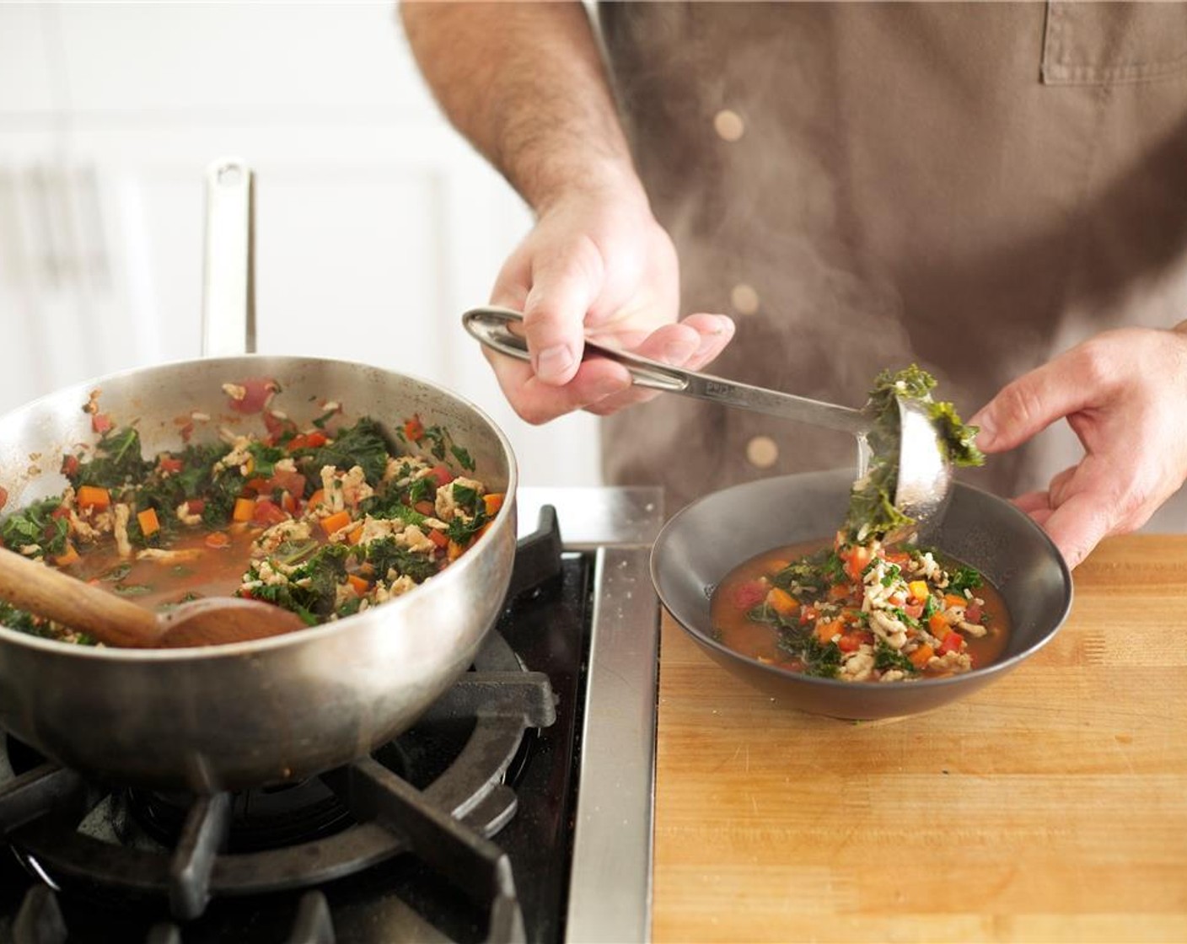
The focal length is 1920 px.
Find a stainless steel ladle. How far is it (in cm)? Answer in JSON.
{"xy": [665, 378], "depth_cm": 94.9}
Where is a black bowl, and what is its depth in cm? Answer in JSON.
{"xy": [819, 519], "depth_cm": 96.6}
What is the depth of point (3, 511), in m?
0.931
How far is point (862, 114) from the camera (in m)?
1.149
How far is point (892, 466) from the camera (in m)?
0.906
